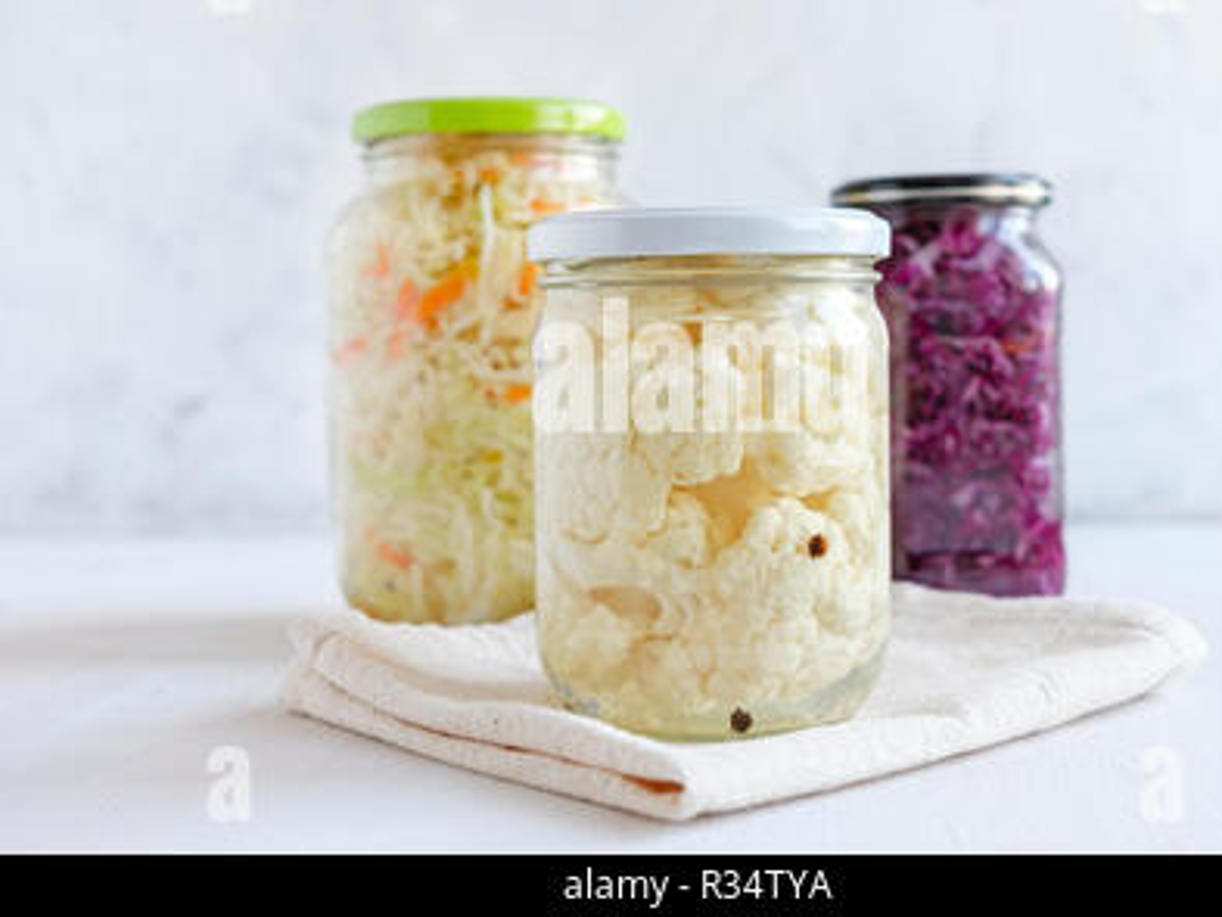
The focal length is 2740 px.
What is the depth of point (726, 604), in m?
0.674
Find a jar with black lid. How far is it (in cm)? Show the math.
Pixel: (971, 380)
Opposite edges: (953, 175), (993, 595)
Span in the image = √((993 − 953)² + (595 − 175)²) = 422 px
Real span ≈ 13.2 cm
Depth = focal length × real span ÷ span in the image = 2740 × 13.2 ÷ 422 = 85.7 cm
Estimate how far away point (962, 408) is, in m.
0.858
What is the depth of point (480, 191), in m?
0.829
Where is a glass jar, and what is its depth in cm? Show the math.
Pixel: (710, 464)
Opposite edges: (710, 209), (716, 738)
Span in the image = √((716 − 710)² + (738 − 209)²) = 529 px
Real span ≈ 13.1 cm
Depth = focal length × real span ÷ span in the image = 2740 × 13.1 ÷ 529 = 67.9 cm
